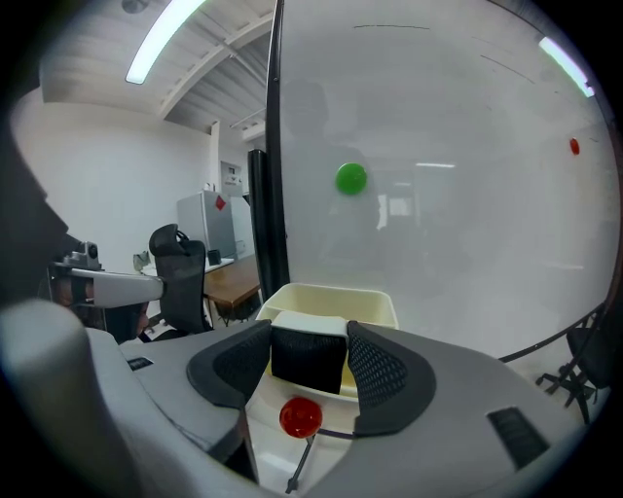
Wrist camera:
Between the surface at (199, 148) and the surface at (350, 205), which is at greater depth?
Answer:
surface at (199, 148)
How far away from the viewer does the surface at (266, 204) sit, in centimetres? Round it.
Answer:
24
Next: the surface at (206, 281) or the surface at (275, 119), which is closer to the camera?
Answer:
surface at (275, 119)
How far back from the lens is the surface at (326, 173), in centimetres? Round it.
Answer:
19
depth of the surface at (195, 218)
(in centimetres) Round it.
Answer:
194
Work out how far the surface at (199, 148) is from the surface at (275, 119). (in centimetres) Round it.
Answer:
358
